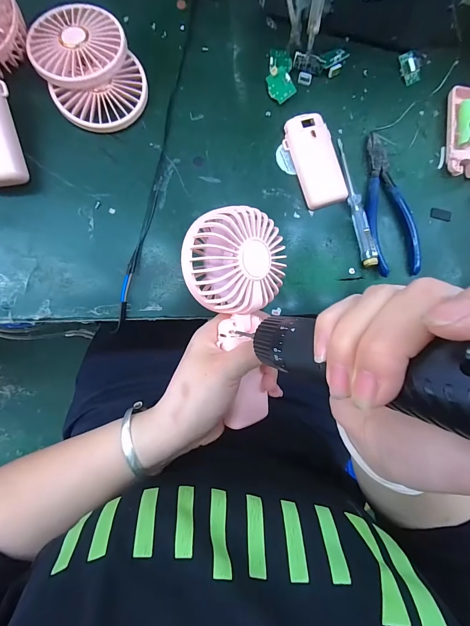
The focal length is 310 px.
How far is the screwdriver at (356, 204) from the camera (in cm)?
31.7
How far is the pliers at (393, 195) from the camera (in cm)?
32.4
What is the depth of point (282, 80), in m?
0.31
